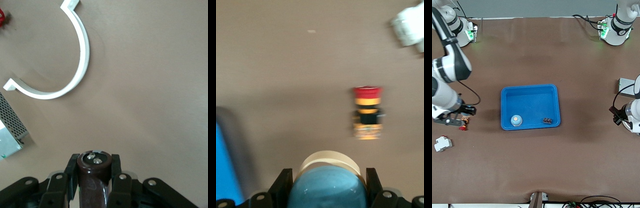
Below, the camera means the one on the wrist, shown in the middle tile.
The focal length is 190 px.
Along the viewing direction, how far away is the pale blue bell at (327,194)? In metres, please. 0.113 metres
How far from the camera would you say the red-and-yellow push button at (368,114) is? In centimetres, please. 26.8 centimetres
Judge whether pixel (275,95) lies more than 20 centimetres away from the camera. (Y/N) Y
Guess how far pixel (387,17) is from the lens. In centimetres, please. 27.1 centimetres
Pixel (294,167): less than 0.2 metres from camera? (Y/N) N
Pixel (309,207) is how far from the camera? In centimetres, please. 11.3 centimetres
